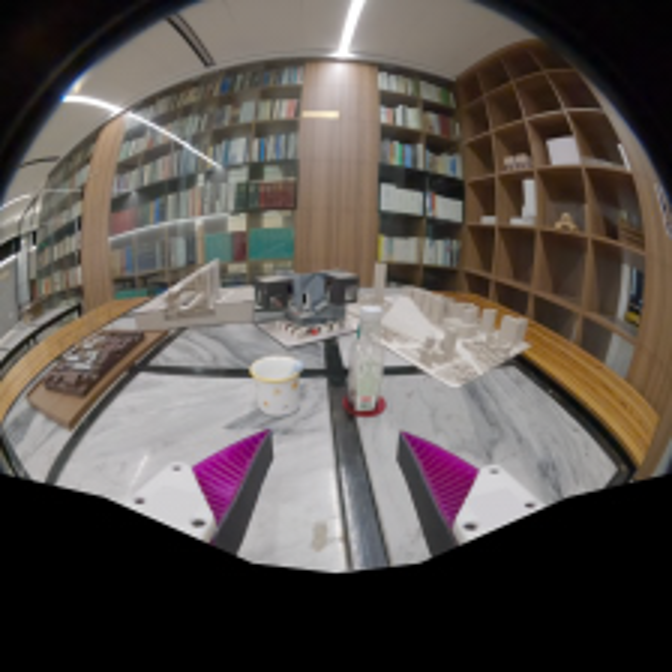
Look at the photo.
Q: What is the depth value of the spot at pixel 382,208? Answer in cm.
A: Approximately 223 centimetres
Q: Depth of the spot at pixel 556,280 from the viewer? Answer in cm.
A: Approximately 148 centimetres
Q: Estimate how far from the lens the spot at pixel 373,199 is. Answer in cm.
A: Approximately 220 centimetres
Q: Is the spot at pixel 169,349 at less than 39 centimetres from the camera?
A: Nope
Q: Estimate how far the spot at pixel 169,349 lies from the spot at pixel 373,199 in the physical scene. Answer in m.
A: Approximately 2.16 metres
